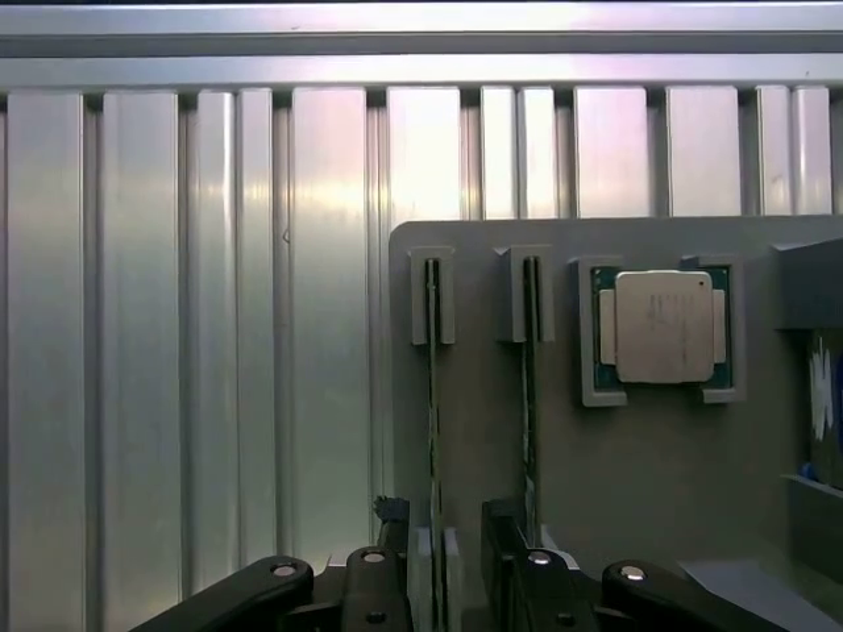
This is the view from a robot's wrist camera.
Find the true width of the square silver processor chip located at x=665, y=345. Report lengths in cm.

approx. 3.9 cm

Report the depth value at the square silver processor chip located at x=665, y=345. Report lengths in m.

approx. 0.197 m

